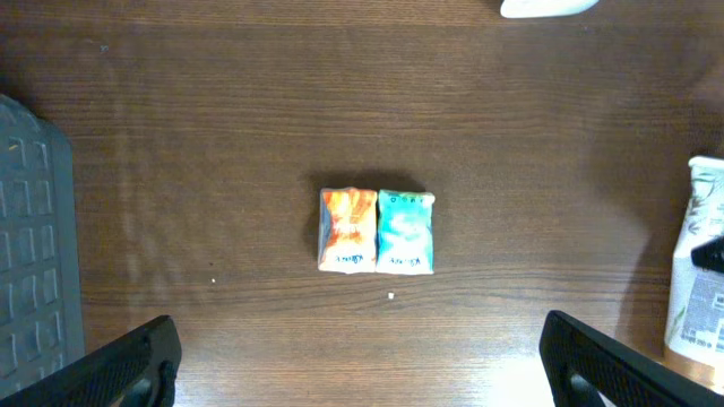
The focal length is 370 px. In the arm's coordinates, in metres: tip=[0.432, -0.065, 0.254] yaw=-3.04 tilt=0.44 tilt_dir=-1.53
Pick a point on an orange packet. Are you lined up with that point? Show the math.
Orange packet: at (347, 216)
Going straight down, the gripper lands at: (354, 237)
Error right in the image ~ -0.006 m
Error up in the image ~ 0.019 m
Image right, in the arm's axes = (cos(yaw), sin(yaw)) = (cos(-3.04), sin(-3.04)) = (-0.995, -0.101)
Image up, in the arm's axes = (-sin(yaw), cos(yaw)) = (0.101, -0.995)
Move = error right * image right + error up * image up = -0.006 * (-0.995, -0.101) + 0.019 * (0.101, -0.995) = (0.008, -0.018) m
Target = tip + move = (0.432, -0.065) + (0.008, -0.018) = (0.440, -0.083) m
Length of the move = sqrt(0.008**2 + (-0.018)**2) = 0.01970 m
Lined up (within 0.02 m)? 0.01970 < 0.02, so yes
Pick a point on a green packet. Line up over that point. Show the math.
Green packet: at (405, 207)
Going straight down, the gripper lands at: (354, 237)
Error right in the image ~ 0.045 m
Error up in the image ~ 0.028 m
Image right, in the arm's axes = (cos(yaw), sin(yaw)) = (cos(-3.04), sin(-3.04)) = (-0.995, -0.101)
Image up, in the arm's axes = (-sin(yaw), cos(yaw)) = (0.101, -0.995)
Move = error right * image right + error up * image up = 0.045 * (-0.995, -0.101) + 0.028 * (0.101, -0.995) = (-0.042, -0.032) m
Target = tip + move = (0.432, -0.065) + (-0.042, -0.032) = (0.390, -0.097) m
Length of the move = sqrt((-0.042)**2 + (-0.032)**2) = 0.053 m
Lined up already (within 0.02 m)? 0.053 >= 0.02, so no
